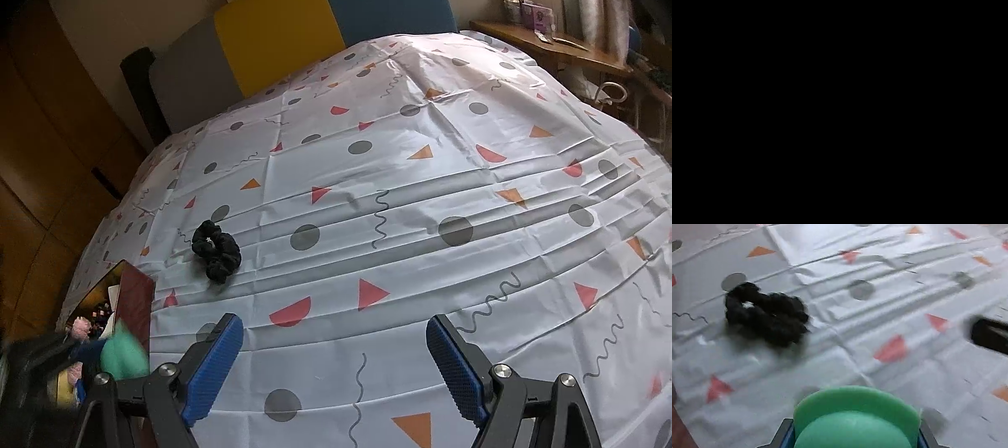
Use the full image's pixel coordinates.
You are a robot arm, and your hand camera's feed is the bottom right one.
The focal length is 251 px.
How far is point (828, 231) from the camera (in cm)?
31.3
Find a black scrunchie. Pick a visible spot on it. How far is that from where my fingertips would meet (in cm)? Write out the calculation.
Where the fingertips would meet: at (853, 422), depth ≈ 13.1 cm
Black scrunchie: at (767, 313), depth ≈ 21.8 cm
Forward = object depth - fingertip depth = 21.8 - 13.1 = 8.7 cm
Right of the fingertips ≈ -7.8 cm
Down from the fingertips ≈ -7.5 cm
Straight-line distance = √(forward² + right² + down²) = √(8.7² + (-7.8)² + (-7.5)²) = 13.9 cm
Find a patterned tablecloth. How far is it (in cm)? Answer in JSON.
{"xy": [880, 276], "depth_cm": 27.9}
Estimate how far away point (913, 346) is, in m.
0.24
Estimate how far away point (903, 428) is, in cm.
9.7
